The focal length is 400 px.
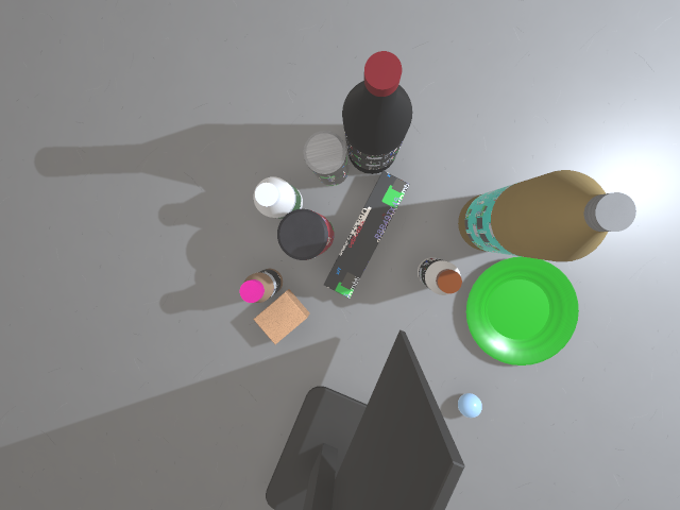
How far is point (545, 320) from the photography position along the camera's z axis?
614mm

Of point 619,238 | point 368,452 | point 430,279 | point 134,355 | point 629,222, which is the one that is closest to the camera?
point 629,222

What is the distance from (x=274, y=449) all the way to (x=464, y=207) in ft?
1.61

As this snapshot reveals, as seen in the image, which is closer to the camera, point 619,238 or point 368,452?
point 368,452

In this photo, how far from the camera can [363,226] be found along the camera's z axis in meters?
0.59

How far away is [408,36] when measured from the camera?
1.986 ft

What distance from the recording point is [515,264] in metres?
0.60

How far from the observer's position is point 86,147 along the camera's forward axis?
64.1cm

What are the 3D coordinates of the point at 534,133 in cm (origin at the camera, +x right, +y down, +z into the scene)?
(29.5, -18.4, 60.3)

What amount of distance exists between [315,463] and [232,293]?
0.30 metres

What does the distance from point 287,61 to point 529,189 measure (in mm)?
425

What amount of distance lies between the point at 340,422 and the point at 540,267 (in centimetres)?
39.0

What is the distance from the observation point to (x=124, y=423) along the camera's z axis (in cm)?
66.4

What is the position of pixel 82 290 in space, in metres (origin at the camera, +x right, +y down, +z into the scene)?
(-0.422, 0.058, 0.655)

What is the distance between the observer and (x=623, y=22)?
0.59m

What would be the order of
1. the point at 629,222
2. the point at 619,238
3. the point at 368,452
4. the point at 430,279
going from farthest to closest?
the point at 619,238, the point at 430,279, the point at 368,452, the point at 629,222

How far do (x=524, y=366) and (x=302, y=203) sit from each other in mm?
430

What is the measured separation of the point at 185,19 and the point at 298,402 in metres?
0.63

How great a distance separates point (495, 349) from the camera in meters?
0.61

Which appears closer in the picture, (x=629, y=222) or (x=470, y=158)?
(x=629, y=222)

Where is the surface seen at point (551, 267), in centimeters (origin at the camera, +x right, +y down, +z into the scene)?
(31.6, 1.8, 59.6)

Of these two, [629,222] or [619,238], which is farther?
[619,238]

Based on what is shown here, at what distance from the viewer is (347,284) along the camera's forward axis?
0.59 meters
